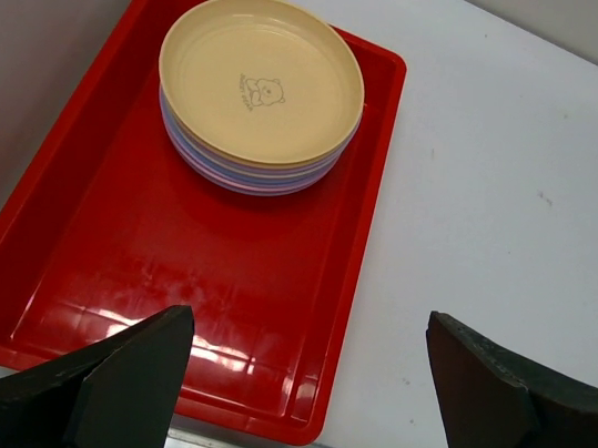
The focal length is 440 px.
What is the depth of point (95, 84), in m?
0.389
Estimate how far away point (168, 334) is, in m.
0.129
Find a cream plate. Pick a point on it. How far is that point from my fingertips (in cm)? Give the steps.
Where the fingertips would meet: pixel (307, 319), depth ≈ 14.9 cm
Cream plate: pixel (262, 80), depth ≈ 44.3 cm
Forward = object depth - fingertip depth = 44.3 - 14.9 = 29.4 cm
Right of the fingertips ≈ -5.8 cm
Down from the fingertips ≈ -21.0 cm
Straight-line distance = √(forward² + right² + down²) = √(29.4² + (-5.8)² + (-21.0)²) = 36.6 cm
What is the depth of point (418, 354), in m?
0.472
